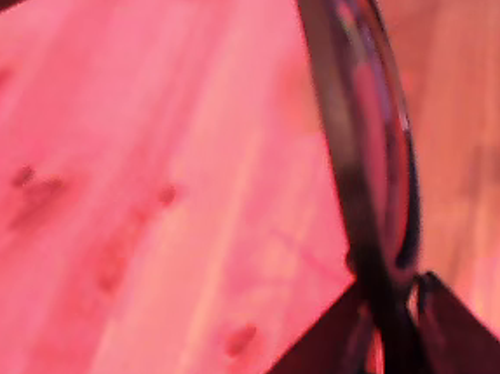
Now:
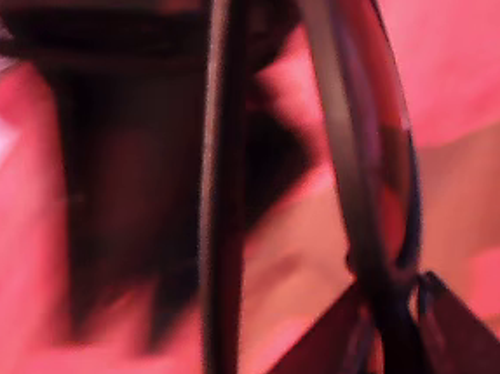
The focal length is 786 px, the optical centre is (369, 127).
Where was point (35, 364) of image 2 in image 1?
out of view
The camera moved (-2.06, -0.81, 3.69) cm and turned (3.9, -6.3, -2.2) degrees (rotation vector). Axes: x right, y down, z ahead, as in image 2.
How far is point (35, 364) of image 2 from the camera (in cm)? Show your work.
Match in image 1: out of view, so can't triangulate
Depth ≈ 40.5 cm
